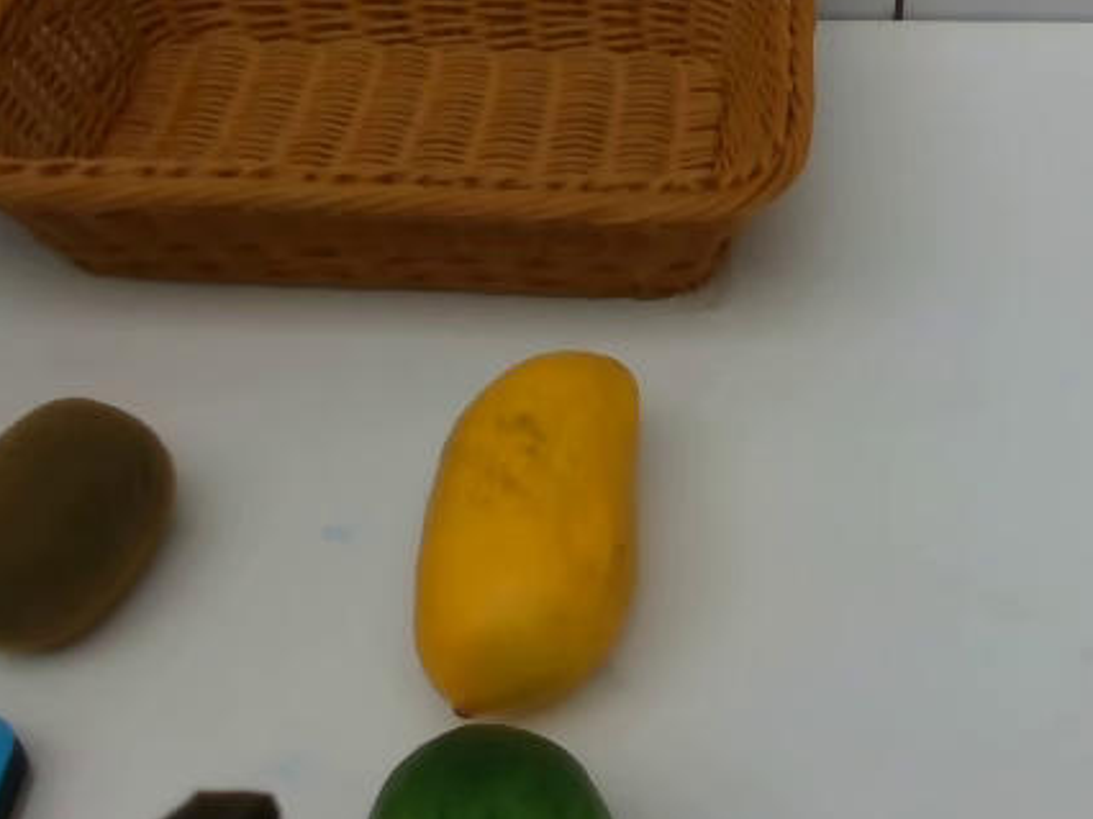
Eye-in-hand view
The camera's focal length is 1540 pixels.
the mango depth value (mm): 406
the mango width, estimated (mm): 58
